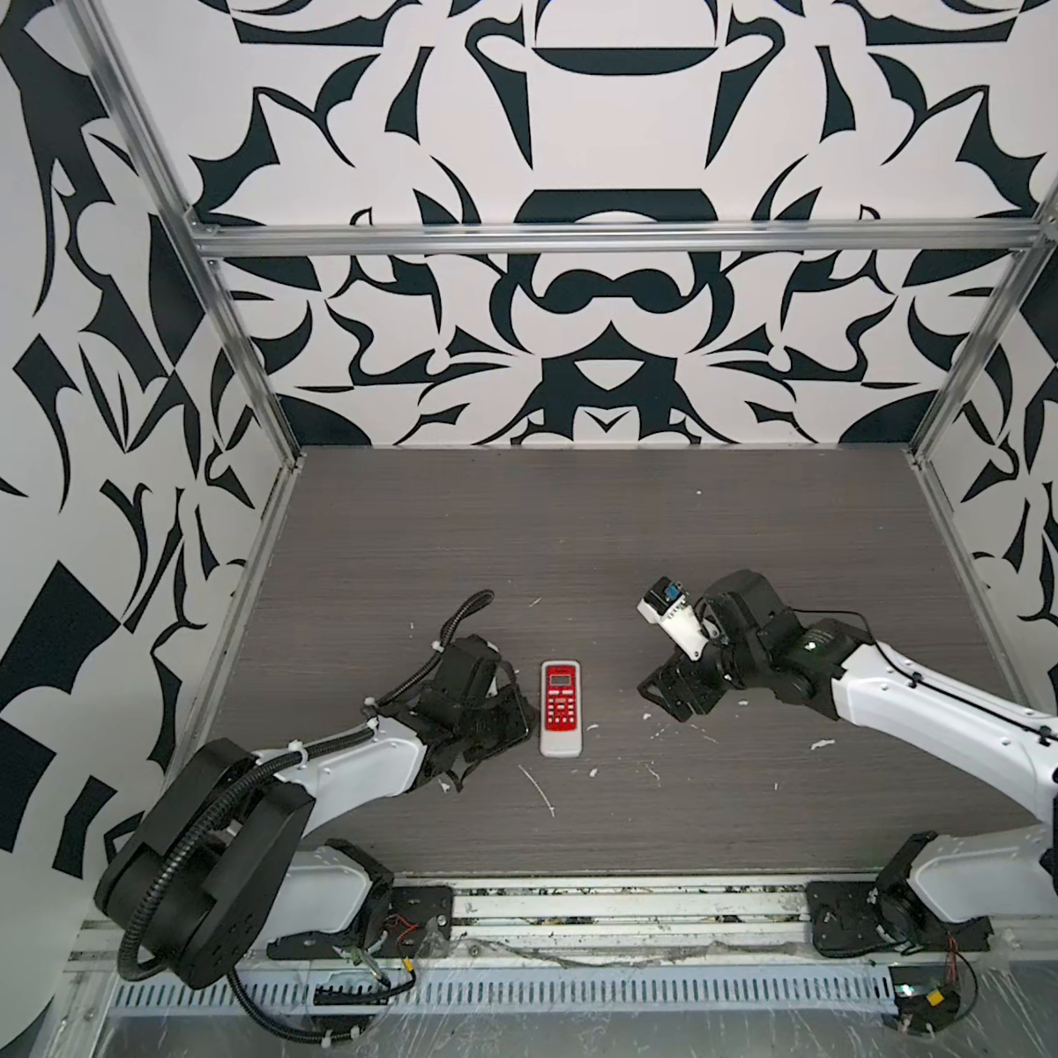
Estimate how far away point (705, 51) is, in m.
0.79
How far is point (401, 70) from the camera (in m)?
0.80
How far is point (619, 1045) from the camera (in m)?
0.69
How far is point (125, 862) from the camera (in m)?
0.43
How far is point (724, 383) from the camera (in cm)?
116.5
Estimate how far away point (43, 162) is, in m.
0.70
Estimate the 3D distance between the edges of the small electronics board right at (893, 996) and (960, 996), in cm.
6.9
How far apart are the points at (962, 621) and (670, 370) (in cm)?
60.8
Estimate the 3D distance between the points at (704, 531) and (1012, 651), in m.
0.50
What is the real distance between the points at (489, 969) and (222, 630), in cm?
64.5
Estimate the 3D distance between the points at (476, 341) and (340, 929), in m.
0.83
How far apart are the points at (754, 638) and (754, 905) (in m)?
0.36
